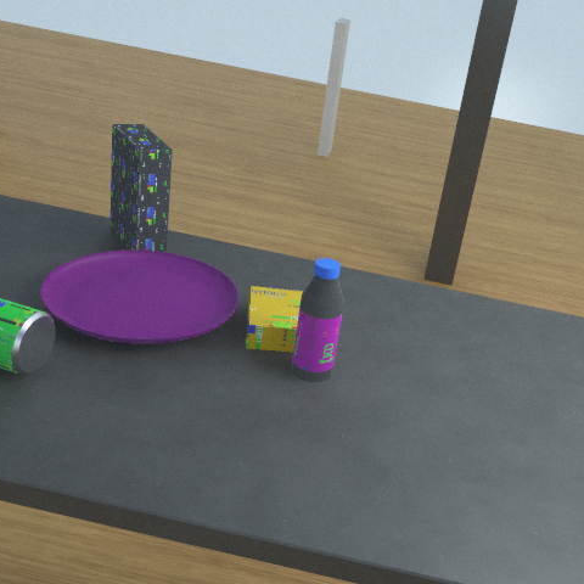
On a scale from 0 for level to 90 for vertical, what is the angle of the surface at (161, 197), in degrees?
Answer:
90
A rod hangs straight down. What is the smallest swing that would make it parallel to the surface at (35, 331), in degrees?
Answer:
0
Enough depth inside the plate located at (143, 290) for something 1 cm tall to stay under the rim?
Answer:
yes
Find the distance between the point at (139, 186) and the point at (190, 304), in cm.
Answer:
19
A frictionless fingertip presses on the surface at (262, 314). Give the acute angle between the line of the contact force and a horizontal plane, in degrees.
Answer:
90
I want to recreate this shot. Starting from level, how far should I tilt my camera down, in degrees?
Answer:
27
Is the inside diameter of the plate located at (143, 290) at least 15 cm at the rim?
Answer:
yes
